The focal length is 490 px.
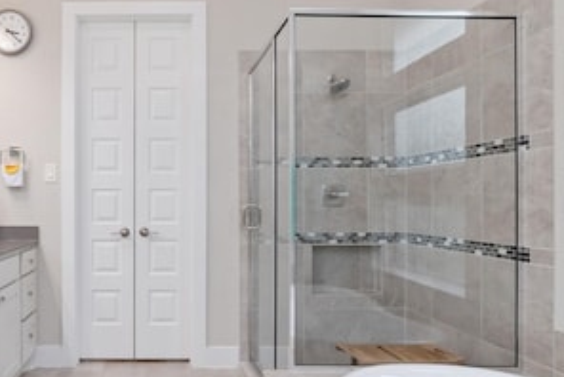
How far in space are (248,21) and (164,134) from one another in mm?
895

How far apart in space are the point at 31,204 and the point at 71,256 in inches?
16.6

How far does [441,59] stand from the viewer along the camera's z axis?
9.03ft

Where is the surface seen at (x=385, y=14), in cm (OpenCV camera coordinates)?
(44, -82, 256)

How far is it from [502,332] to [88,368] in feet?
7.32

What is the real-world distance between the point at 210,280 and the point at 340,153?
1113mm

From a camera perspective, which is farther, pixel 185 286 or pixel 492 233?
pixel 185 286

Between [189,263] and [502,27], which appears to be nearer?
[502,27]

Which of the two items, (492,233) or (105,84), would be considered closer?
(492,233)

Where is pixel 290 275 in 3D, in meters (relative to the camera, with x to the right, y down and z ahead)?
(0.01, 0.44, 2.54)

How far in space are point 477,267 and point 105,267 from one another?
209 centimetres

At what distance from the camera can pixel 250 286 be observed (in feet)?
10.2

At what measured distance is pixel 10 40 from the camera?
281 centimetres

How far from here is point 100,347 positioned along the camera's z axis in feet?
9.91

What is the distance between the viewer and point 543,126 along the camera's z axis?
223 centimetres

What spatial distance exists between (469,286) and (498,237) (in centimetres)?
30

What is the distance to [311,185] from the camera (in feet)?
8.88

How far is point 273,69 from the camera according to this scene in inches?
109

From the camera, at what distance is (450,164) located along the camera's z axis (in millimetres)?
2736

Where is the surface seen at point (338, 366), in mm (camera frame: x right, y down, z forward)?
(214, 784, 2247)

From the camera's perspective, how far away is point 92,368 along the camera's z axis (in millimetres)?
2875
